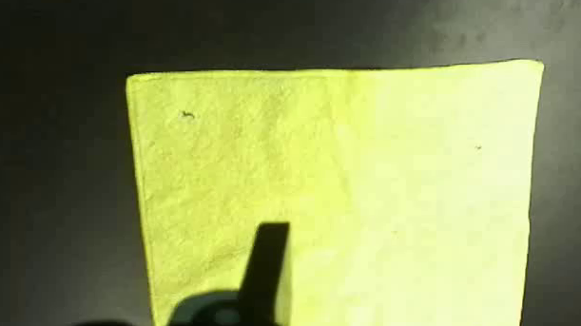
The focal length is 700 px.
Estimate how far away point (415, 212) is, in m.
0.65
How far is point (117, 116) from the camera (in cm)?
54.9
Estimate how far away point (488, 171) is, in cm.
65.7
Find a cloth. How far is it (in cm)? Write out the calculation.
Pixel: (377, 158)
Endpoints: (142, 229), (527, 215)
Size in pixels = √((527 − 142)² + (229 − 215)²) = 385 px
Real size ≈ 36.1 cm
Depth = focal length × real size ÷ size in pixels = 700 × 36.1 ÷ 385 = 65.6 cm
